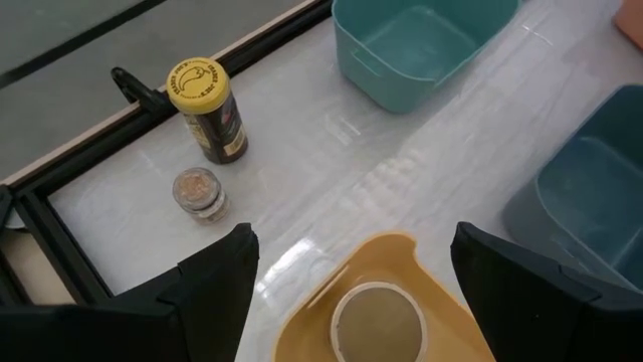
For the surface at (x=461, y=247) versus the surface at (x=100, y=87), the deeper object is the surface at (x=100, y=87).
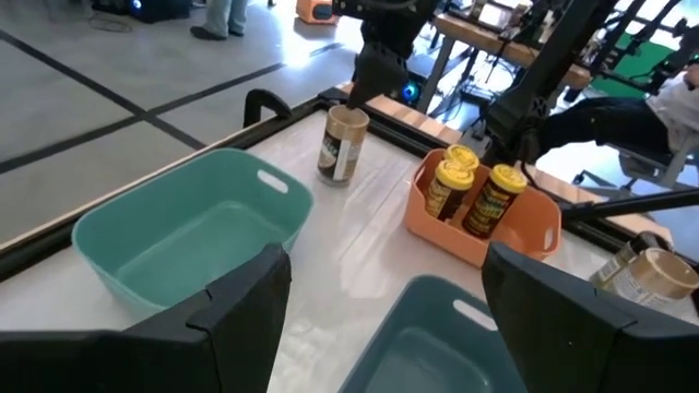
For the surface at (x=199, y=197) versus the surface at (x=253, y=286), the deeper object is the surface at (x=199, y=197).
